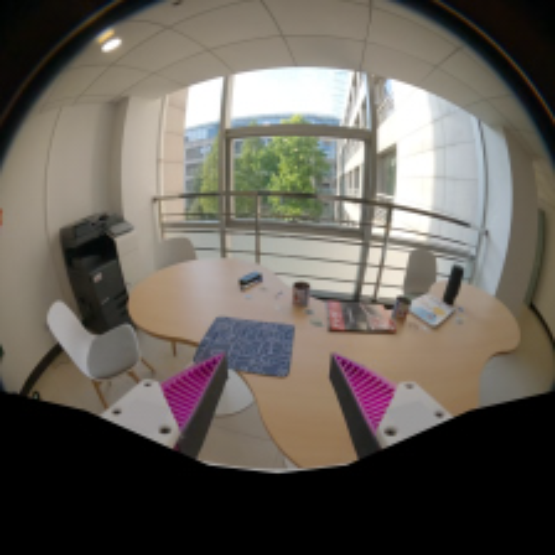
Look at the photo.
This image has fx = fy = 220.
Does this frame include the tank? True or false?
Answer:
False
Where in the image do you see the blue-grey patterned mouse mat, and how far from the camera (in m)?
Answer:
(244, 345), 0.67m
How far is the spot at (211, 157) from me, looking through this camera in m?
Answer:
Approximately 2.18m
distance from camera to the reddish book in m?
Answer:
Approximately 0.82m
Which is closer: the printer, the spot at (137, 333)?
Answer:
The printer
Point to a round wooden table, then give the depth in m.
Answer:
(298, 392), 0.51m
